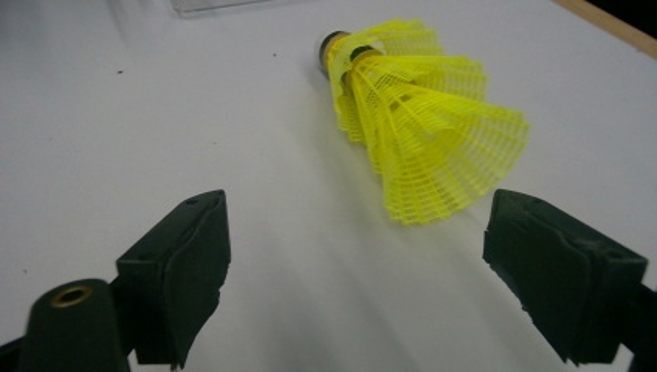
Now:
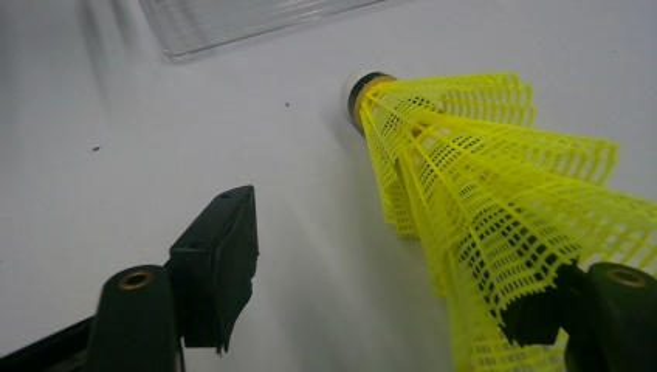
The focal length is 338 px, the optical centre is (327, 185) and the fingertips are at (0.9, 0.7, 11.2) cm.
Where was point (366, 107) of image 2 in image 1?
[331, 56]
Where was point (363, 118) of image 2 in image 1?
[329, 65]
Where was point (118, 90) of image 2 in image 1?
[135, 33]
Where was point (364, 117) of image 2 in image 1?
[330, 63]
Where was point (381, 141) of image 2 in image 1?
[340, 77]
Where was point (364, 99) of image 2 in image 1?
[330, 51]
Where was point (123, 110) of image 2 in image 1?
[140, 48]
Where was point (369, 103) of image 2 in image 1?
[333, 52]
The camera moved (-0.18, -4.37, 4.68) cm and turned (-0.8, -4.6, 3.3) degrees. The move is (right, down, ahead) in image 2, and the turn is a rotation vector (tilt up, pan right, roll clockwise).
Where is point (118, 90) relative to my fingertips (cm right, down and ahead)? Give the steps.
Same point in image 1: (135, 33)
Lens distortion: small
With the camera's turn undone = (135, 33) rotated by (0.8, 4.6, -3.3) degrees = (160, 44)
Disparity in y = 44 − 90 = -46 px
Pixels from centre = 44 − 185 = -141 px
Depth = (focal length × move down − pixels from centre × move ahead) ÷ disparity = (338 × (-4.37) − (-141) × 4.68) ÷ (-46) = (-1477.06 − (-659.88)) ÷ (-46) = -817.18 ÷ (-46) = 17.8 cm
Right of the camera = (x − centre x) × depth ÷ focal length = (118 − 327) × 17.8 ÷ 338 = -11.0 cm
Down from the camera = (y − centre y) × depth ÷ focal length = (90 − 185) × 17.8 ÷ 338 = -5.0 cm
From the fingertips = (right, down, depth) − fingertips = (-11.0, -5.0, 17.8) − (0.9, 0.7, 11.2) = (-11.9, -5.7, 6.6) cm
Would the fingertips close on that exact spot? no
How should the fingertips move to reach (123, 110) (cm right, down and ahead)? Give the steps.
Same point in image 1: (140, 48)
Lens distortion: small
With the camera's turn undone = (140, 48) rotated by (0.8, 4.6, -3.3) degrees = (166, 58)
Disparity in y = 58 − 110 = -52 px
Pixels from centre = 58 − 185 = -127 px
Depth = (focal length × move down − pixels from centre × move ahead) ÷ disparity = (338 × (-4.37) − (-127) × 4.68) ÷ (-52) = (-1477.06 − (-594.36)) ÷ (-52) = -882.7 ÷ (-52) = 17.0 cm
Right of the camera = (x − centre x) × depth ÷ focal length = (123 − 327) × 17.0 ÷ 338 = -10.3 cm
Down from the camera = (y − centre y) × depth ÷ focal length = (110 − 185) × 17.0 ÷ 338 = -3.8 cm
From the fingertips = (right, down, depth) − fingertips = (-10.3, -3.8, 17.0) − (0.9, 0.7, 11.2) = (-11.2, -4.5, 5.8) cm
Would the fingertips close on that exact spot? no
